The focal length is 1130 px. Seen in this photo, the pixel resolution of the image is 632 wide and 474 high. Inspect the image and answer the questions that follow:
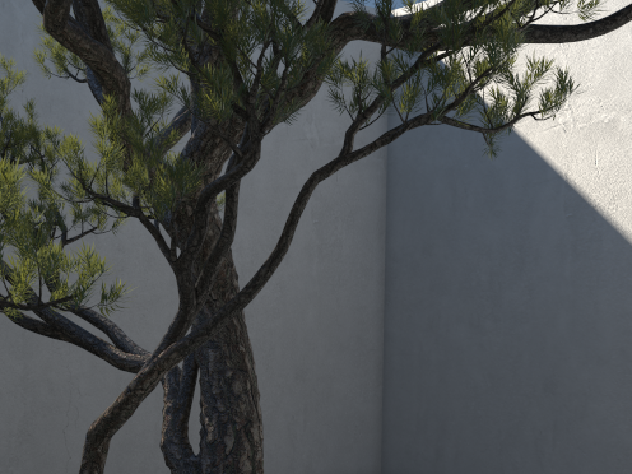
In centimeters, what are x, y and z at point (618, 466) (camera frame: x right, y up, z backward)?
(145, -110, -539)

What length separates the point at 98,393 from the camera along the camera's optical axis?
550 centimetres

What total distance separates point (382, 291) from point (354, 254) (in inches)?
12.1

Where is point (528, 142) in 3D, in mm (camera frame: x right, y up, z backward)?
(1090, 481, -5941)

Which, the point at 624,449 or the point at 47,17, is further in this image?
the point at 624,449

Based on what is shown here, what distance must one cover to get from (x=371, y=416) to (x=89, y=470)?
460 cm

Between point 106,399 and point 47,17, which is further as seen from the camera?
point 106,399

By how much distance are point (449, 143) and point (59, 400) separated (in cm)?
258

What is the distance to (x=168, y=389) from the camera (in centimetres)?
254

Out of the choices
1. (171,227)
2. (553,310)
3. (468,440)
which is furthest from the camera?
(468,440)

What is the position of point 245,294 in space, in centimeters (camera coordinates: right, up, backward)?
(-12, -10, -191)

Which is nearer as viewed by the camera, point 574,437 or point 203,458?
point 203,458

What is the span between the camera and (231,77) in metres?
1.78

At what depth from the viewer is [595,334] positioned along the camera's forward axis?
18.2 ft

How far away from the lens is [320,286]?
641cm

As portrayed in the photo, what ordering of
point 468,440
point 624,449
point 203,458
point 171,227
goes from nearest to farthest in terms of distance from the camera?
point 171,227, point 203,458, point 624,449, point 468,440

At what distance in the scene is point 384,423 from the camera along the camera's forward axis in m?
6.67

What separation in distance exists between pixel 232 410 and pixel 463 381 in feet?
12.8

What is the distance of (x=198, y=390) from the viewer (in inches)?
231

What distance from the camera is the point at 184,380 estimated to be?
2540 millimetres

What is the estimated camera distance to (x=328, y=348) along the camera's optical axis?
21.1 ft

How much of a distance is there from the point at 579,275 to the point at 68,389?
2.57 metres

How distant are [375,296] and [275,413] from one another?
98 cm
